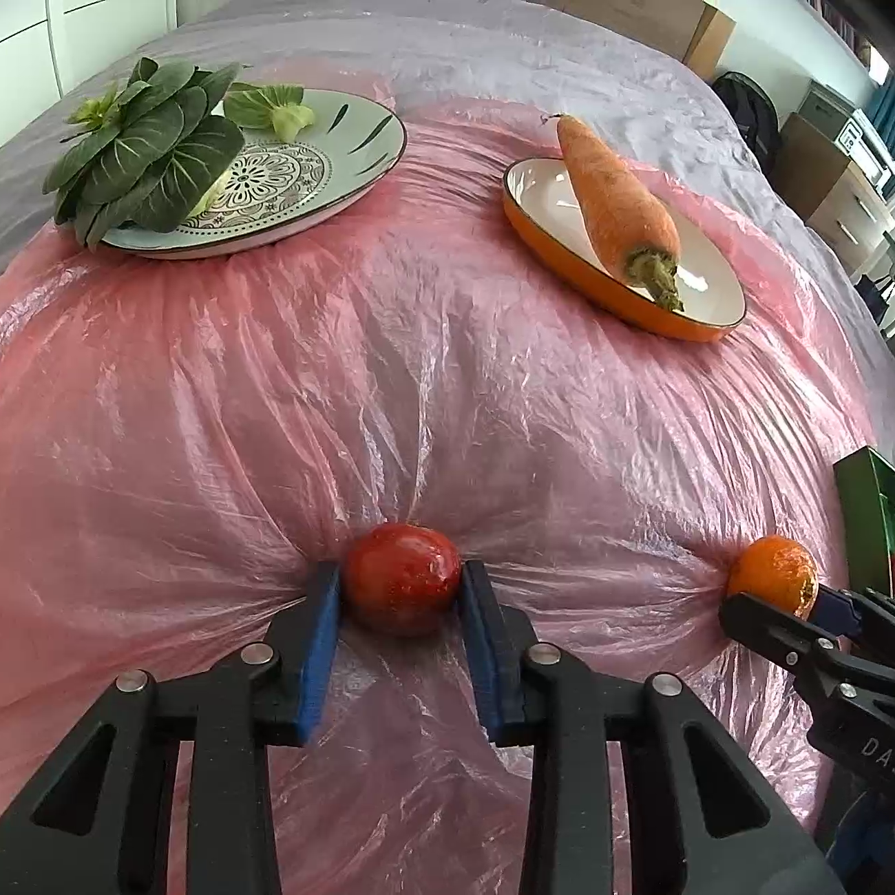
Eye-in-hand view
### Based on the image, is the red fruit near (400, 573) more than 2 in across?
no

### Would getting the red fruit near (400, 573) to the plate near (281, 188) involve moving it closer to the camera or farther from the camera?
farther

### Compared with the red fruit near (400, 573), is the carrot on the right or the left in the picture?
right

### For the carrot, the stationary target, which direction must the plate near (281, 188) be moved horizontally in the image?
right

